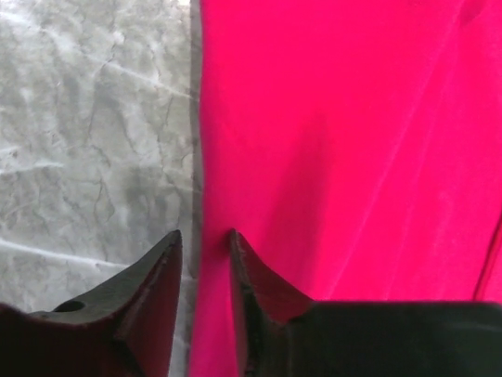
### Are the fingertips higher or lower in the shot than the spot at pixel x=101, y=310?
Higher.

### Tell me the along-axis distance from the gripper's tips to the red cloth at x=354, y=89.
Approx. 4.4 centimetres.

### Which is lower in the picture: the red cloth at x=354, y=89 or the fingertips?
The fingertips.

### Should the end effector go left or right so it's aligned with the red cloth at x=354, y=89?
Right.

